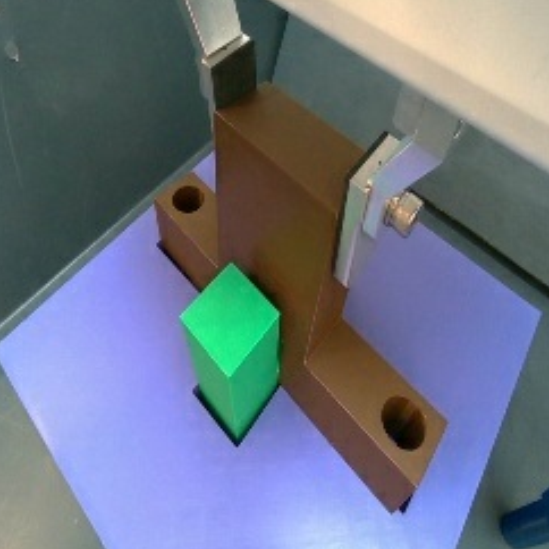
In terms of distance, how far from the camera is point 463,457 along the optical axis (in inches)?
6.98

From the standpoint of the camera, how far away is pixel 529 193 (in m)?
0.285

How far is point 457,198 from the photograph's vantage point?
0.310 metres

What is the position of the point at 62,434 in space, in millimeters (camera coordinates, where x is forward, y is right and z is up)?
(175, -107, -60)

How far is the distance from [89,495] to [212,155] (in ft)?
0.601

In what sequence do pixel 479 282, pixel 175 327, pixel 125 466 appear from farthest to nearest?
pixel 479 282 > pixel 175 327 > pixel 125 466

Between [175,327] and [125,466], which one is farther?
[175,327]

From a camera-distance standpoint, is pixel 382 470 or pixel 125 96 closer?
pixel 382 470

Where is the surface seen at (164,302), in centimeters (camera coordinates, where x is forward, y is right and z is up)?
(21.2, -6.6, -1.3)

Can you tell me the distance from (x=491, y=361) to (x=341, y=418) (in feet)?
0.336

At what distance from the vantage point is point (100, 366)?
0.192m

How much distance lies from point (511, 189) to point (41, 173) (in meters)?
0.366

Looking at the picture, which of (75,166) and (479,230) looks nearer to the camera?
(75,166)

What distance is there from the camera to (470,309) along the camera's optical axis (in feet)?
0.708

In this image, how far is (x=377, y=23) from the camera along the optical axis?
0.241 feet

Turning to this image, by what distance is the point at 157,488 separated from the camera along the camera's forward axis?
0.545ft

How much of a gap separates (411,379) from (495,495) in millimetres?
91

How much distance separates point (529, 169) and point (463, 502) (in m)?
0.218

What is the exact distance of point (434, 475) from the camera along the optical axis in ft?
0.569

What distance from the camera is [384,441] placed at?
0.149 m

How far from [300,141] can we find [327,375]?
0.261ft

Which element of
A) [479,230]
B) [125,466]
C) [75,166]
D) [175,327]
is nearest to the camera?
[125,466]

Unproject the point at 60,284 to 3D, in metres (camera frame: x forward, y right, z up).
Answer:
(0.277, -0.170, -0.006)
